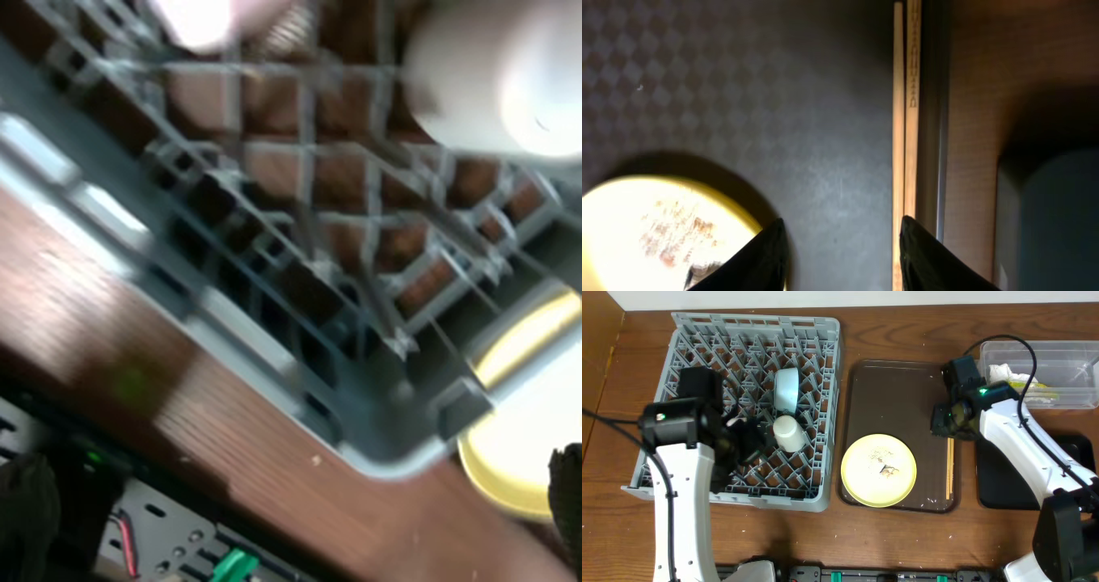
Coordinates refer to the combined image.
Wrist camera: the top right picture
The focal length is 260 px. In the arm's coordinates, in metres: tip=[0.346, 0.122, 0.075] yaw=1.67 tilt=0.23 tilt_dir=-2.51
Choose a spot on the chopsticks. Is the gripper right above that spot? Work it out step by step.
Chopsticks: pixel (904, 121)
Spot straight below the gripper: (853, 167)
Gap right in the image ≈ 0.031 m
Gap up in the image ≈ 0.032 m
Image right, in the arm's axes = (cos(yaw), sin(yaw)) = (cos(1.67), sin(1.67)) = (-0.099, 0.995)
Image up, in the arm's axes = (-sin(yaw), cos(yaw)) = (-0.995, -0.099)
Move = gap right * image right + gap up * image up = 0.031 * (-0.099, 0.995) + 0.032 * (-0.995, -0.099) = (-0.035, 0.028) m
Target = tip + move = (0.346, 0.122) + (-0.035, 0.028) = (0.311, 0.150) m
Distance to move = sqrt((-0.035)^2 + 0.028^2) = 0.045 m
Lined up (within 0.02 m)? 0.045 >= 0.02, so no
